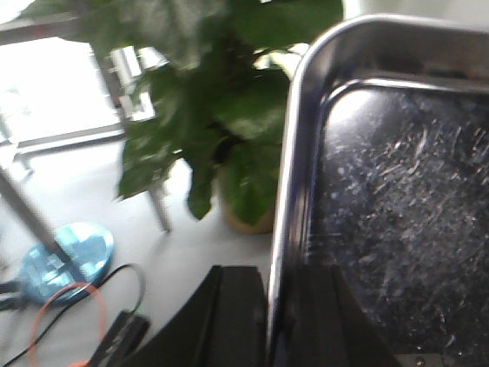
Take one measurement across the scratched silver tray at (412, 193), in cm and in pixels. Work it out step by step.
True size ≈ 12.5 cm
Endpoints: (412, 18), (412, 352)
Size in pixels = 352 - 18 = 334 px
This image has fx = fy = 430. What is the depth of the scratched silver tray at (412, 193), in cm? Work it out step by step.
Distance = focal length × true size / size in pixels = 430 × 12.5 / 334 = 16.1 cm
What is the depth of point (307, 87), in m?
0.17
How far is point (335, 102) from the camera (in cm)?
18.7
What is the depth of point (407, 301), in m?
0.17
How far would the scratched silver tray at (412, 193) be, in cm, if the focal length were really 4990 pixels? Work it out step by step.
Distance = focal length × true size / size in pixels = 4990 × 12.5 / 334 = 186.8 cm
